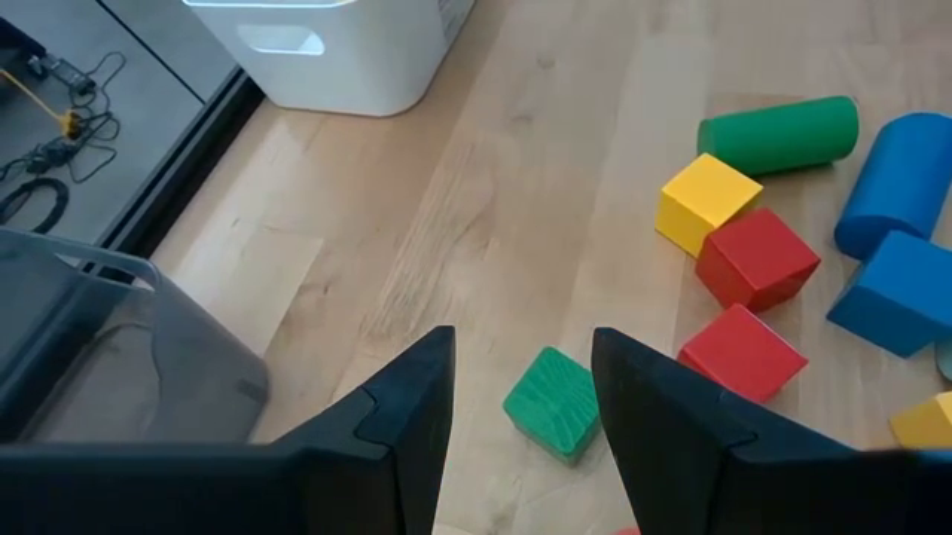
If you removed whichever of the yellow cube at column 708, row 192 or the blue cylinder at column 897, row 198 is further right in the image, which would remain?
the yellow cube

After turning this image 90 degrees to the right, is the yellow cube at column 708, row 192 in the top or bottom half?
bottom

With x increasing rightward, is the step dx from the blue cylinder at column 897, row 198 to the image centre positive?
no

